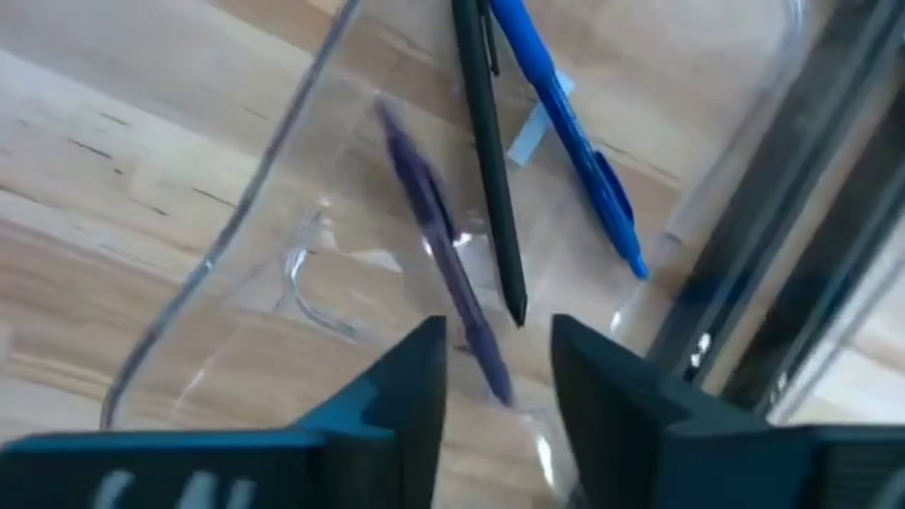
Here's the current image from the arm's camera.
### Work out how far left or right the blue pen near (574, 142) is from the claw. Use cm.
The horizontal offset in the image from the tool tip to the blue pen near (574, 142) is 3.6 cm to the right.

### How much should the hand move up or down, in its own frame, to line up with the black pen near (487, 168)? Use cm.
The up/down move of the end effector in its own frame that lines it up with the black pen near (487, 168) is 2.3 cm up.

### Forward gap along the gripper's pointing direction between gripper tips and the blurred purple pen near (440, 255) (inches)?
In the gripper's forward direction, the gap from the tips to the blurred purple pen near (440, 255) measures 3.6 in.

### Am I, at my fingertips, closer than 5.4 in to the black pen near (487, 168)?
Yes

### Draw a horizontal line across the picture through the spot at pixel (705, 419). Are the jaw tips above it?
Yes.

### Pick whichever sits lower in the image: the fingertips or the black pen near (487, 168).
The fingertips are lower in the image.

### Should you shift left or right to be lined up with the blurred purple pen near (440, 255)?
The side of the gripper that the blurred purple pen near (440, 255) is on is the left.

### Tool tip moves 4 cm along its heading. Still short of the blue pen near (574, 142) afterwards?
Yes

